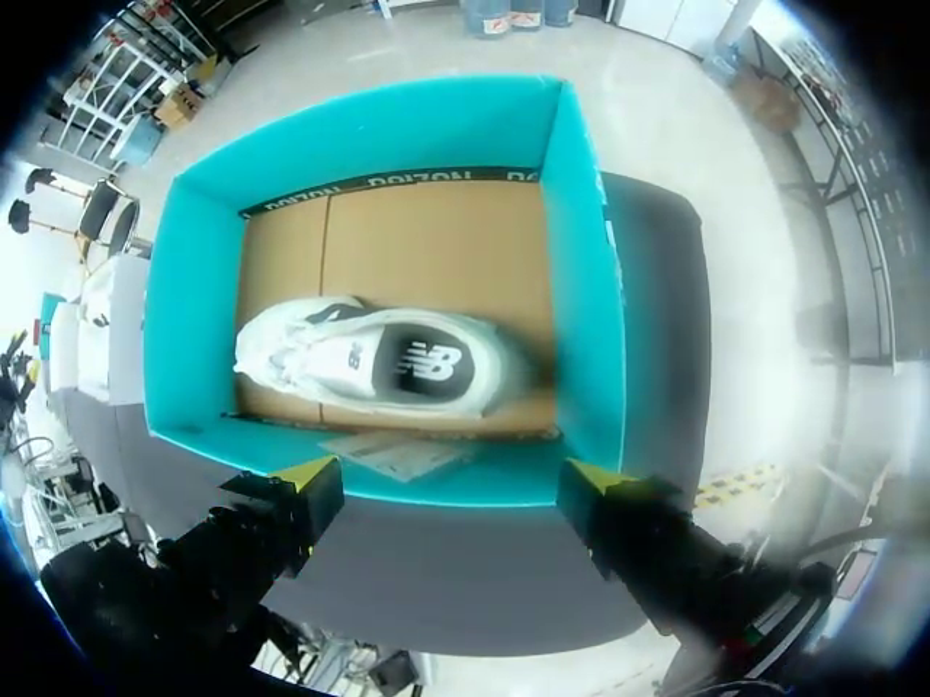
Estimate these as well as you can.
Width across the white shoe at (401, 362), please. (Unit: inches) roughly 3.2 in
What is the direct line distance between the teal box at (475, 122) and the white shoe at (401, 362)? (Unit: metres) 0.217 m or so.
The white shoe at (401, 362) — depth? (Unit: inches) That's 10.0 in.
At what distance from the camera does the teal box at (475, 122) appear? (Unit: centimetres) Looks like 20.6 cm.
